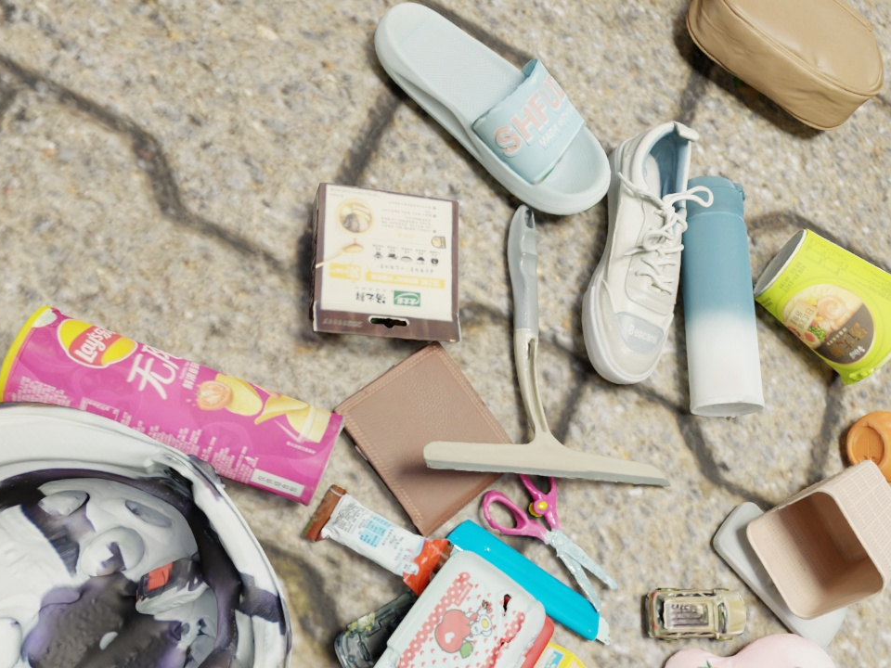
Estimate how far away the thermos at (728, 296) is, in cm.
77.2
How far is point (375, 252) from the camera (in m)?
0.647
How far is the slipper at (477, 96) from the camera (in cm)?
73.5
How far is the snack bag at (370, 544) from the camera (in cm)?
62.1
